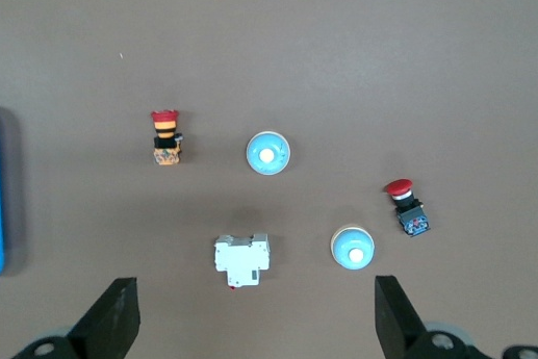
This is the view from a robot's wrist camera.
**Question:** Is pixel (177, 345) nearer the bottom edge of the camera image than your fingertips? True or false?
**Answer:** true

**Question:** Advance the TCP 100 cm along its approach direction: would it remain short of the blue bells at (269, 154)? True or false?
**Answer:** false

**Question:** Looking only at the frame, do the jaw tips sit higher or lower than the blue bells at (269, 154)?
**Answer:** lower

